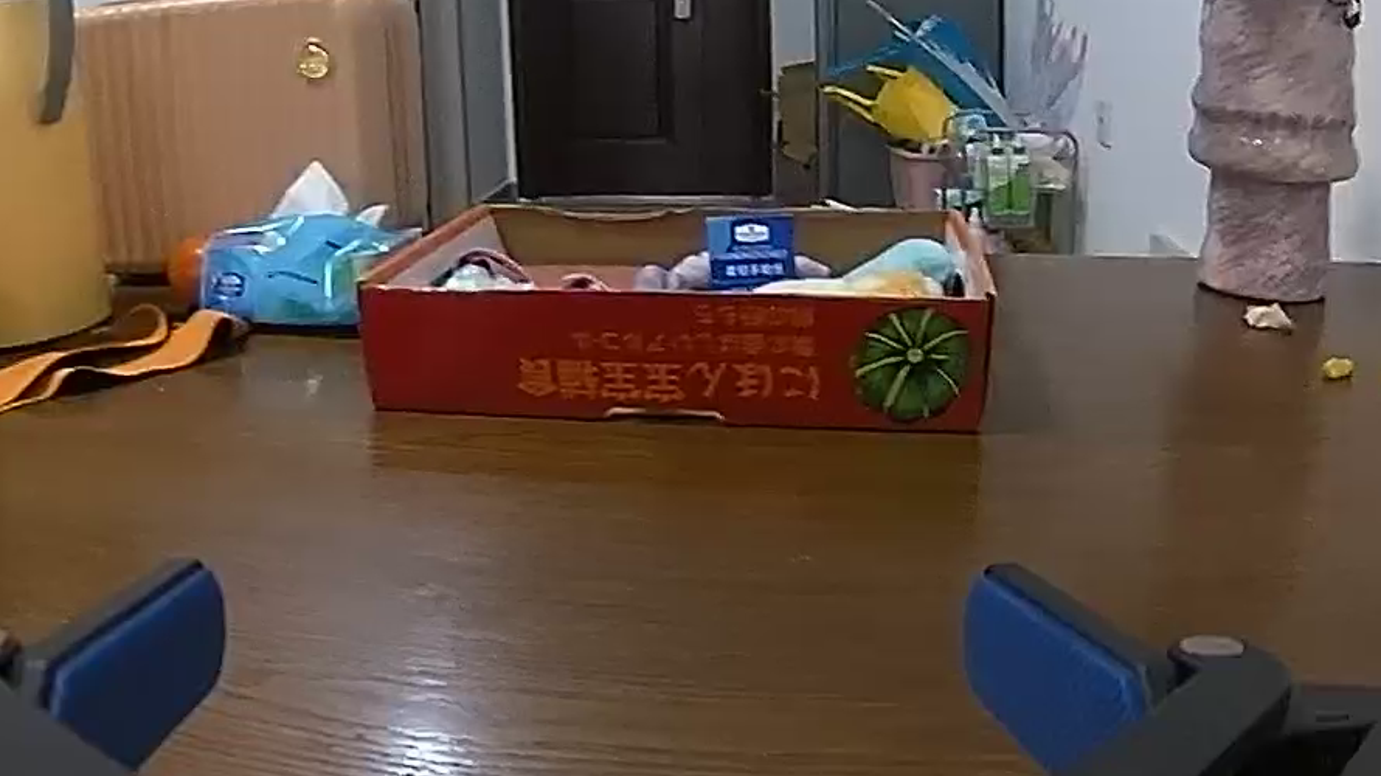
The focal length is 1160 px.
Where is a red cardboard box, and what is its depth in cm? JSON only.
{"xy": [675, 370], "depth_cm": 58.1}
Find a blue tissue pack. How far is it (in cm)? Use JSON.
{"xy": [295, 269], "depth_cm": 76.9}
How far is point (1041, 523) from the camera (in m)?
0.460
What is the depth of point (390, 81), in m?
0.911
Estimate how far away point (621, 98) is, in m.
5.236
